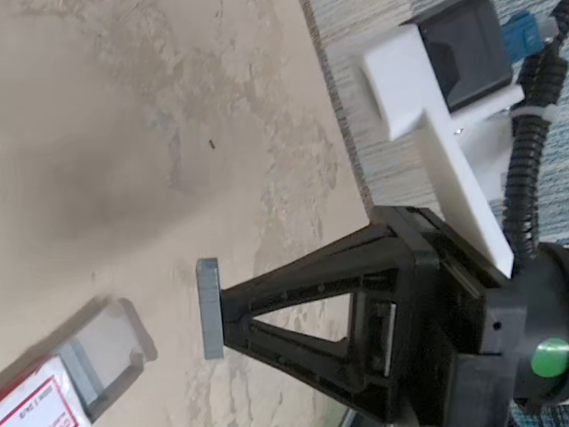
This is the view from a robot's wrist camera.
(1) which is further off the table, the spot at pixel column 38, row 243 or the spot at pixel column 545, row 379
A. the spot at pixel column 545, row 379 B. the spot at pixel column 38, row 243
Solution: A. the spot at pixel column 545, row 379
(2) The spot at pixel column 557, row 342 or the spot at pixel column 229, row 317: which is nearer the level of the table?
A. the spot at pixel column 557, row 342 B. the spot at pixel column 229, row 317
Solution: B. the spot at pixel column 229, row 317
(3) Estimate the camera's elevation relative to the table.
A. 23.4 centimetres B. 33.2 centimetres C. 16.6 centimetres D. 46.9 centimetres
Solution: A. 23.4 centimetres
